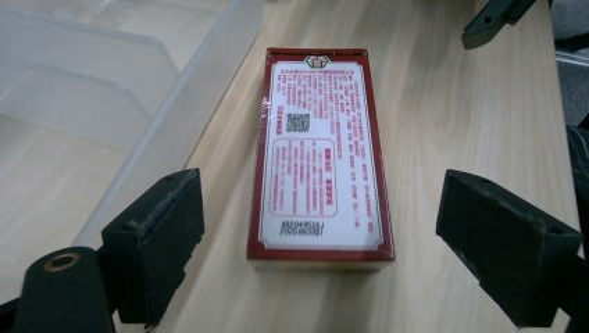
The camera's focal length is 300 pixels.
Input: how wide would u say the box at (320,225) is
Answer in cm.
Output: about 5.7 cm
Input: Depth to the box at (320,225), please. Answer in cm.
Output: about 12.4 cm
